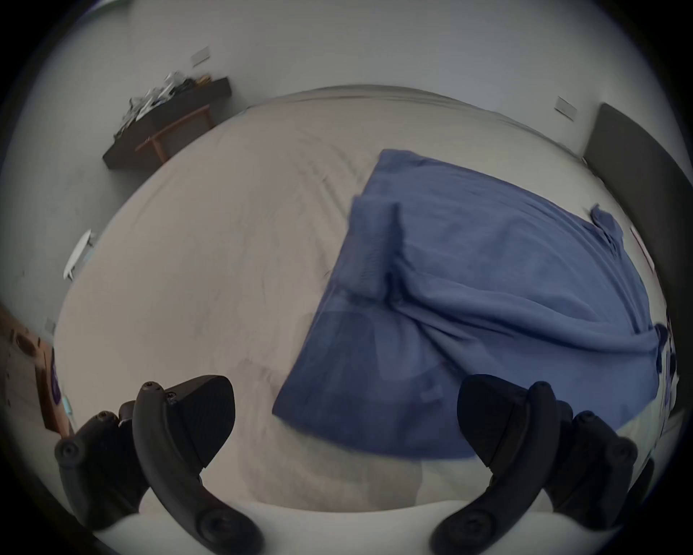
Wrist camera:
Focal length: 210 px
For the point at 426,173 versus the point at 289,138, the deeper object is the point at 289,138.
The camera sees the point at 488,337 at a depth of 124 mm.
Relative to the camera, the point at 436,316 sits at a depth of 136 mm.
